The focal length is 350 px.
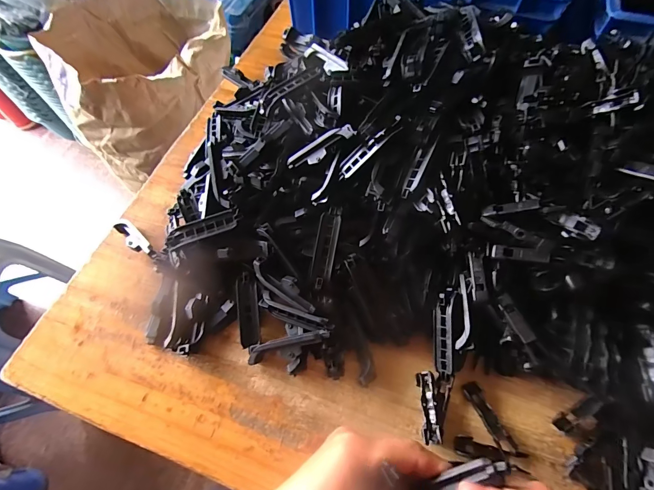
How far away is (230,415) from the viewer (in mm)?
291

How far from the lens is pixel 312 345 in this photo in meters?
0.288

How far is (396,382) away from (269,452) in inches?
4.67

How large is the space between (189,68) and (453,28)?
0.555 meters

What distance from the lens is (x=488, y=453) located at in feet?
0.885

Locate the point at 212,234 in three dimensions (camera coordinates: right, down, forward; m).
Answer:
(-0.105, -0.010, 0.319)

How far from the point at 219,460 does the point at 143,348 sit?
120mm

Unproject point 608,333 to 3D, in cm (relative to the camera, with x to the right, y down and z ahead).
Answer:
(20.8, 6.6, 25.7)

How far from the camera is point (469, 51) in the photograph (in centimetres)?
29.5

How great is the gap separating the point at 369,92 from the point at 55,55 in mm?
658

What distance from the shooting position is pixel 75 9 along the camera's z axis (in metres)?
0.692

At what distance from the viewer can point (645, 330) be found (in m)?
0.264

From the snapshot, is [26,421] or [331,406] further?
[26,421]

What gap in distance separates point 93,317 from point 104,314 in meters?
0.011

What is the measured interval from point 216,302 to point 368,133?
202 mm

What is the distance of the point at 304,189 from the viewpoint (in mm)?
321

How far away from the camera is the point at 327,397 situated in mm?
298

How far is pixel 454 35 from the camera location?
306 mm

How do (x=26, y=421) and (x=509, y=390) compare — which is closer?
(x=509, y=390)

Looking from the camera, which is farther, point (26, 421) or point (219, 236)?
point (26, 421)

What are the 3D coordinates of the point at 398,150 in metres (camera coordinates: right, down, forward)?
(0.060, -0.079, 0.293)
